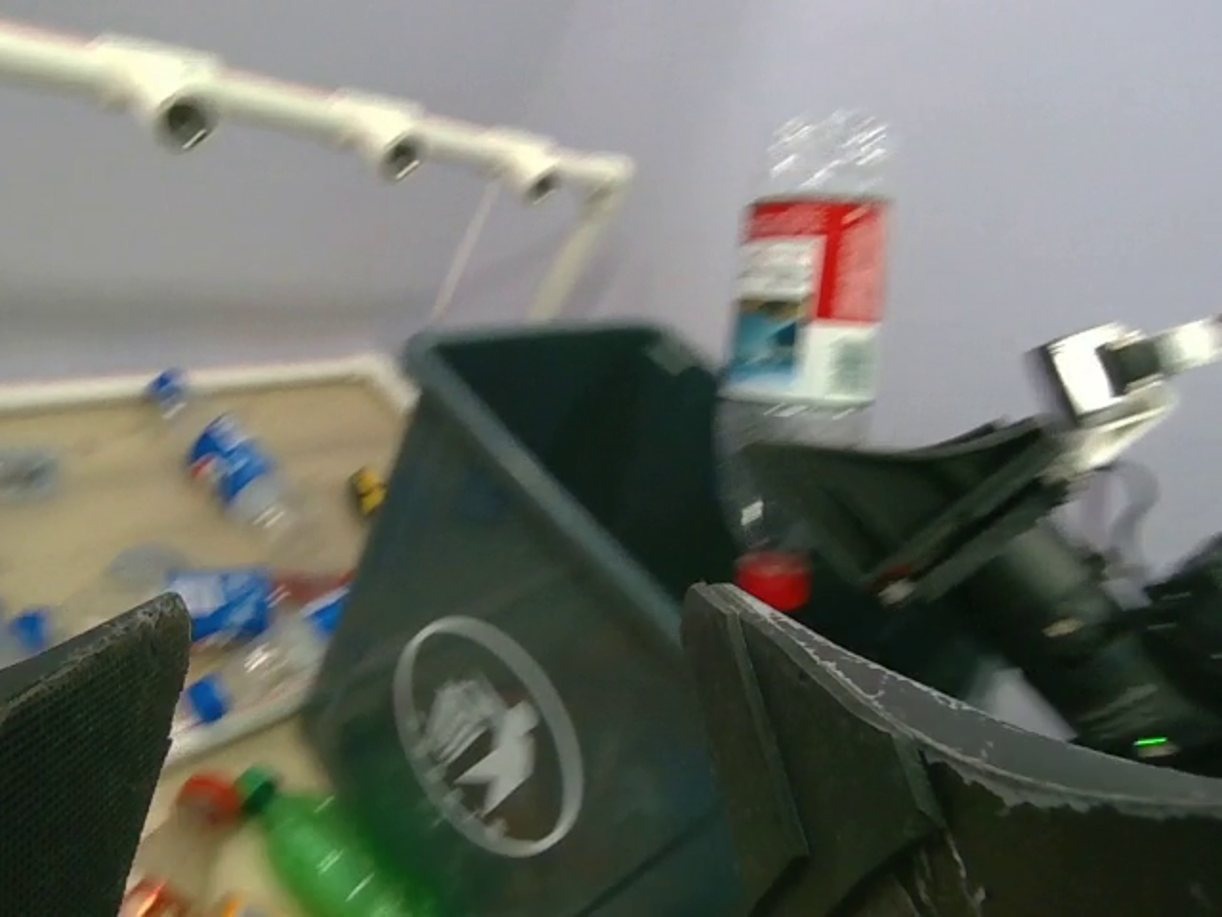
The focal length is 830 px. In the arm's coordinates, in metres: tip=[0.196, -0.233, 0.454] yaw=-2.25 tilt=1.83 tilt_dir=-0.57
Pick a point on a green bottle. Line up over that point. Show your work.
Green bottle: at (327, 860)
Going straight down, the gripper lands: below the picture
Offset right in the picture ≈ 0.065 m
Offset up in the picture ≈ 0.186 m
Picture right, in the arm's axes = (cos(yaw), sin(yaw)) = (cos(-2.25), sin(-2.25)) = (-0.628, -0.778)
Picture up, in the arm's axes = (-sin(yaw), cos(yaw)) = (0.778, -0.628)
Move = offset right × picture right + offset up × picture up = 0.065 × (-0.628, -0.778) + 0.186 × (0.778, -0.628) = (0.104, -0.167) m
Goal = tip + move = (0.196, -0.233) + (0.104, -0.167) = (0.300, -0.400) m
Length of the move = √(0.104² + (-0.167)²) = 0.197 m
Lined up already (within 0.02 m)? 0.197 ≥ 0.02, so no
